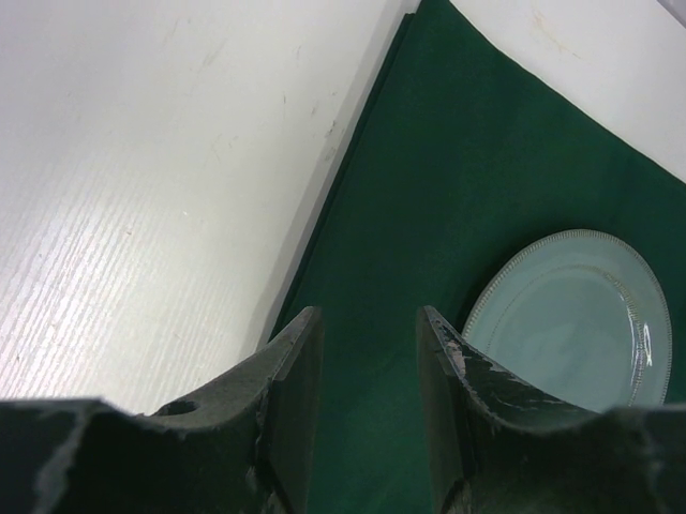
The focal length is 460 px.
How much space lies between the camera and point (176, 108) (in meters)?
0.267

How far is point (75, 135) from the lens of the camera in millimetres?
253

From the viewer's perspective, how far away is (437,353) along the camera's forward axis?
0.330 ft

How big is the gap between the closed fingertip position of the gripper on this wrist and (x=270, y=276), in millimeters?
152

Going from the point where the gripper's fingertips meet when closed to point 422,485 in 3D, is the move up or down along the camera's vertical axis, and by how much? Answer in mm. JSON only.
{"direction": "down", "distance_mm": 146}

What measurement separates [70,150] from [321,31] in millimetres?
159

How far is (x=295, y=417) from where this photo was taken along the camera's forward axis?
9.5 cm

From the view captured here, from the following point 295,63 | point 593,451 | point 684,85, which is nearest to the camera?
point 593,451

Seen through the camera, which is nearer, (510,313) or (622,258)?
(510,313)

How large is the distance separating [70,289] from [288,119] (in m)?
0.155

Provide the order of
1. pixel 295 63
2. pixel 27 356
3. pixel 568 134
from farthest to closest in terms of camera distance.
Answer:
pixel 568 134 → pixel 295 63 → pixel 27 356

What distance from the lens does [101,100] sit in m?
0.256

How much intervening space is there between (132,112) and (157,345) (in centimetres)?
13.1

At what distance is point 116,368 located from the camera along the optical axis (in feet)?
0.877

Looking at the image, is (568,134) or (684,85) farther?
(684,85)

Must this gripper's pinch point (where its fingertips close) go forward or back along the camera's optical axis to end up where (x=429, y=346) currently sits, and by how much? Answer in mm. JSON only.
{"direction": "back", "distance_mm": 35}

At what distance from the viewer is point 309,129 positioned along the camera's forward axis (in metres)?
0.292

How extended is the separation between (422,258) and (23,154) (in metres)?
0.236

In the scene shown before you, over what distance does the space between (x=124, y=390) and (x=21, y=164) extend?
0.131m

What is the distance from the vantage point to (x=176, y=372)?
277mm

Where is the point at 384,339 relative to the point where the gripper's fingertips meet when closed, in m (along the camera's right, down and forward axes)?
(0.020, 0.037, 0.163)

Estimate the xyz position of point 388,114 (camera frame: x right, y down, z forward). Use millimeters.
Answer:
(30, -93, 300)

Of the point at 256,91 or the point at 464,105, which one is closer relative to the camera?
the point at 256,91

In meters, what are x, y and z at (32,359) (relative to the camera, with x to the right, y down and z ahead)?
(-0.163, 0.054, 0.254)

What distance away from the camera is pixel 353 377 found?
30.7 centimetres

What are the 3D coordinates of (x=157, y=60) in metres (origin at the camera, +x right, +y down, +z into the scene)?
(-0.102, -0.109, 0.262)

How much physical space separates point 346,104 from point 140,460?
283mm
